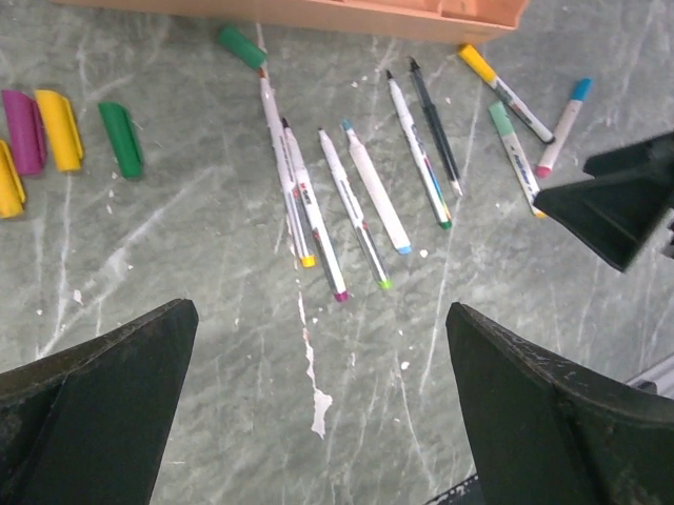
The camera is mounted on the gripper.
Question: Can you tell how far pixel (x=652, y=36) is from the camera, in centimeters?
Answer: 53.8

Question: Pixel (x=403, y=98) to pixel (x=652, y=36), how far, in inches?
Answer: 15.5

